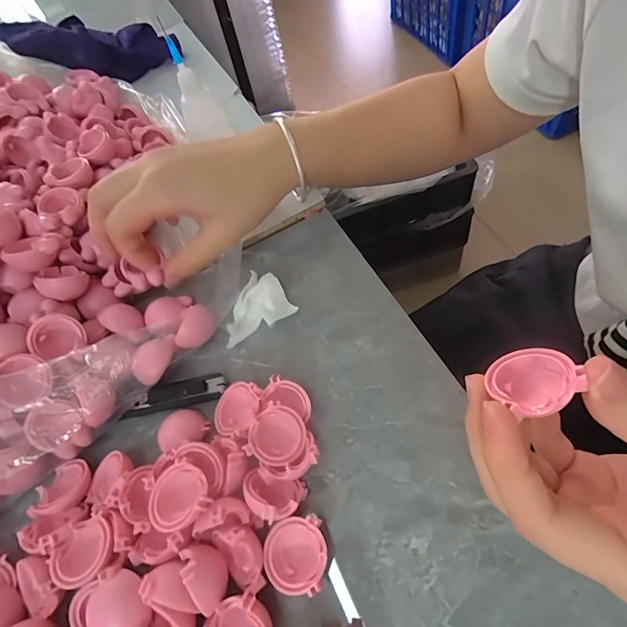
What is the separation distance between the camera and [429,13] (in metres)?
1.68

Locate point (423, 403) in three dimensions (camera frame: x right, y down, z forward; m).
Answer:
(0.062, 0.050, 0.206)

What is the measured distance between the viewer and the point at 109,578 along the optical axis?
0.17 meters

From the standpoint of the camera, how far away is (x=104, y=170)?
0.31 metres

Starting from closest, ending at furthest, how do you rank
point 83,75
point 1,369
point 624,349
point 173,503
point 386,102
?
point 173,503 → point 1,369 → point 624,349 → point 386,102 → point 83,75

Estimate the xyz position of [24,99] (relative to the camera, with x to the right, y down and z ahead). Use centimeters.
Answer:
(-25.3, -18.8, 34.4)

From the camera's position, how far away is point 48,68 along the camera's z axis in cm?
41.7

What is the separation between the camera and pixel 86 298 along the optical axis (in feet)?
0.84

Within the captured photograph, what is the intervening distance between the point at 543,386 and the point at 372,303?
0.12 metres

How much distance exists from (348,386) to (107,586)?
0.15 m

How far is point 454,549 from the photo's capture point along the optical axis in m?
0.17

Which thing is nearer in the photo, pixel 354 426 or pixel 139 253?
pixel 354 426

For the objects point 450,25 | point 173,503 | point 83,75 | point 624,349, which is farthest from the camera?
point 450,25

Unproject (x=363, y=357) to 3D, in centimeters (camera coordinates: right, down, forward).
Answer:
(3.1, 2.7, 22.6)

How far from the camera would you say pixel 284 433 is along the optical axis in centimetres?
20.1

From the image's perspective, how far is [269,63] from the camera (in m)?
1.56

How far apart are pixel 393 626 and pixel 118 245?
0.826 feet

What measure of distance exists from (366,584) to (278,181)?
0.757 ft

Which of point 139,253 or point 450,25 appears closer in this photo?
point 139,253

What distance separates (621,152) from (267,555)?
294mm

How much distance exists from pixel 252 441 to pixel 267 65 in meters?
1.76

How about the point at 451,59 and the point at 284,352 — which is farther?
the point at 451,59

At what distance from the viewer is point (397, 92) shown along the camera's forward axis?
0.31 meters
